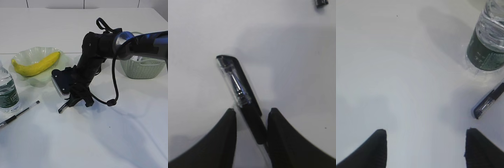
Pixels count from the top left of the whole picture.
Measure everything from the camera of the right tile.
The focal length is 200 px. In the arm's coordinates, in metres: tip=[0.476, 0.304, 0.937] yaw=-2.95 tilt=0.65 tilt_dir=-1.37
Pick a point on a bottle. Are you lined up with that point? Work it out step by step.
Bottle: pixel (503, 36)
Where the gripper would land if lowered vertically: (425, 146)
Offset right in the picture: about 0.079 m
Offset up in the picture: about 0.109 m
Picture right, in the arm's axes = (cos(yaw), sin(yaw)) = (cos(-2.95), sin(-2.95)) = (-0.982, -0.190)
Picture up, in the arm's axes = (-sin(yaw), cos(yaw)) = (0.190, -0.982)
Move = offset right * picture right + offset up * picture up = 0.079 * (-0.982, -0.190) + 0.109 * (0.190, -0.982) = (-0.057, -0.122) m
Goal = tip + move = (0.476, 0.304) + (-0.057, -0.122) = (0.419, 0.182) m
Length of the move = sqrt((-0.057)^2 + (-0.122)^2) = 0.135 m
Lined up (within 0.02 m)? 0.135 >= 0.02, so no
